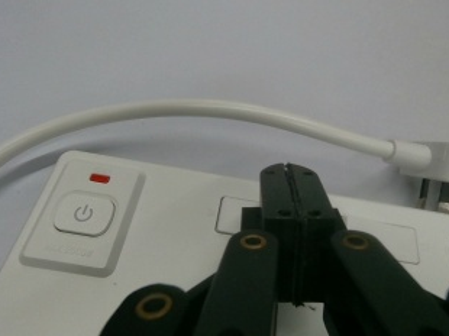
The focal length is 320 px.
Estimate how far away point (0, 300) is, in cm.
9.1
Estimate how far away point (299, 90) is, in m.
0.181
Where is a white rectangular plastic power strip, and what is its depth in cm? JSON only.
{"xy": [132, 222], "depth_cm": 10.7}
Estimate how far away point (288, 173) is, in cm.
10.4
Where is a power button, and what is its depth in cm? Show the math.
Location: (86, 209)
Edge pixels: (57, 209), (111, 218)
Span in pixels = √((111 − 57)² + (218 − 209)²) = 55 px
Real span ≈ 1.8 cm
Depth = focal length × real span ÷ span in pixels = 320 × 1.8 ÷ 55 = 10.5 cm
